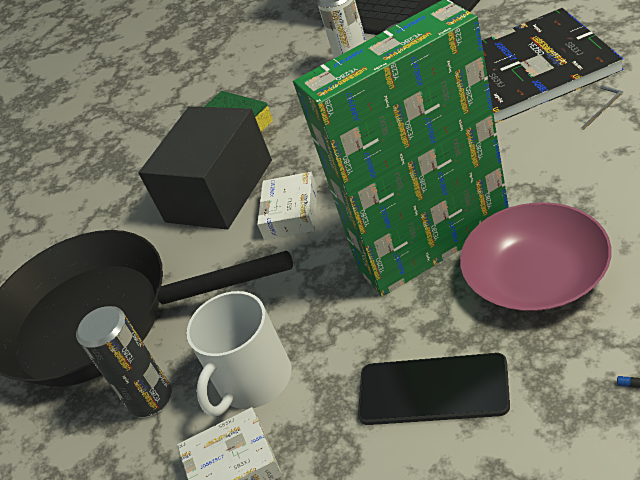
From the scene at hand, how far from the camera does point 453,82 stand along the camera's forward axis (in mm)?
859

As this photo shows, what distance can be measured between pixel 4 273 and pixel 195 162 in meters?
0.329

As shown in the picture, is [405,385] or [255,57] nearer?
[405,385]

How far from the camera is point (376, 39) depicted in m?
0.847

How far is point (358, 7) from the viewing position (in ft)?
4.696

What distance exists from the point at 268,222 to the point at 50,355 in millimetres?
311

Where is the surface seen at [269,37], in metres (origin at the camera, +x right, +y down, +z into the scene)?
(-0.086, -0.343, 1.467)

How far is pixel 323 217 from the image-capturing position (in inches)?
43.47

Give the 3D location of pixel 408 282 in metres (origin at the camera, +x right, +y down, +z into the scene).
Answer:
(0.101, 0.048, 0.986)

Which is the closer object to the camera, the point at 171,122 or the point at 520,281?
the point at 520,281

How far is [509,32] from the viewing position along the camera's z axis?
49.33 inches

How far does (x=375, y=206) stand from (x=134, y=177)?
509 millimetres

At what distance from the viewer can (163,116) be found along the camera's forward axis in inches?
54.29

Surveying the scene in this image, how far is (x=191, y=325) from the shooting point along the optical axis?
0.899 metres

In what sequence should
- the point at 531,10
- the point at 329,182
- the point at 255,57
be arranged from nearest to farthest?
the point at 329,182 → the point at 531,10 → the point at 255,57

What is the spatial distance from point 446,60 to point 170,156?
17.07 inches

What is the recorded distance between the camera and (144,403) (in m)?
0.928
